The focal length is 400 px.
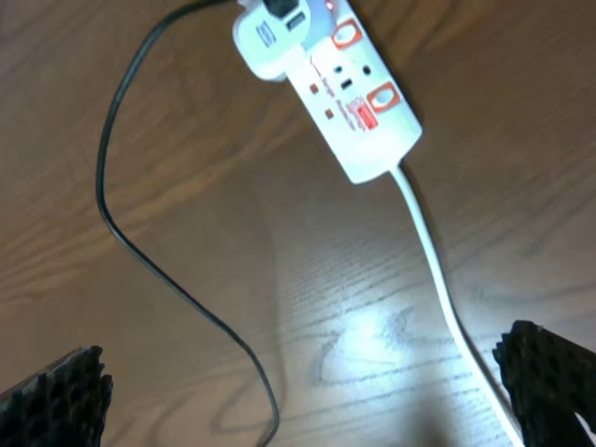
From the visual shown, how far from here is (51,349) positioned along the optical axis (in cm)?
48.0

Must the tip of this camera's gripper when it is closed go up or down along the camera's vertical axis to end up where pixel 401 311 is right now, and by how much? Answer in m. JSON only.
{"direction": "down", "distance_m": 0.042}

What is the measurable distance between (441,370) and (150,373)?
1.010 ft

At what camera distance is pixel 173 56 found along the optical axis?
13.95 inches

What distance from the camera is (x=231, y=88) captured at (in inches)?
13.70

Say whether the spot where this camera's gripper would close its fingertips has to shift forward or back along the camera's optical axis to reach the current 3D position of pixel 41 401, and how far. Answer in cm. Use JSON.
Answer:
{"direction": "back", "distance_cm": 2.4}

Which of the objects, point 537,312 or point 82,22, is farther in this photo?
point 82,22

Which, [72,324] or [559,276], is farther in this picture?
[72,324]

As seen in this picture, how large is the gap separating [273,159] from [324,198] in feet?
0.184

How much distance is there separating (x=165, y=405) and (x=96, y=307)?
5.38 inches

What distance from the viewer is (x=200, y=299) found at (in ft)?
1.338

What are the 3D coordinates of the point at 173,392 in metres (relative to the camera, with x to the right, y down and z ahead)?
(-0.140, 0.190, 0.446)

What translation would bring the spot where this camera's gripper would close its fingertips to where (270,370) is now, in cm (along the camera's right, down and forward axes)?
(-2.6, 11.4, 31.1)

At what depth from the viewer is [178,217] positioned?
392 millimetres

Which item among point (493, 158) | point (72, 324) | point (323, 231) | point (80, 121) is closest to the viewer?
point (493, 158)

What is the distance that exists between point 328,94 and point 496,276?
0.197 m

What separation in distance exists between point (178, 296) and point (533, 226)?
0.329 meters

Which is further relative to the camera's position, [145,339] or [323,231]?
[145,339]

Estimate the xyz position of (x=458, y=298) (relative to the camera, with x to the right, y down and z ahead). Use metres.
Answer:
(0.134, 0.063, 0.339)

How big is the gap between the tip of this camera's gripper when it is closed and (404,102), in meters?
0.256

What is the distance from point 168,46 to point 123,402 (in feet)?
1.309

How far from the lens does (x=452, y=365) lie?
0.356m

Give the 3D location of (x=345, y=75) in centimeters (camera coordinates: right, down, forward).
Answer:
(3.5, -11.1, 30.0)

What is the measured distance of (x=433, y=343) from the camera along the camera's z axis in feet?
1.164

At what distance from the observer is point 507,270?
32.5 cm

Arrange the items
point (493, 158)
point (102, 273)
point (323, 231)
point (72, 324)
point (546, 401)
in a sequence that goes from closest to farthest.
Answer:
point (546, 401), point (493, 158), point (323, 231), point (102, 273), point (72, 324)

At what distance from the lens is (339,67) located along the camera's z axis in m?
0.300
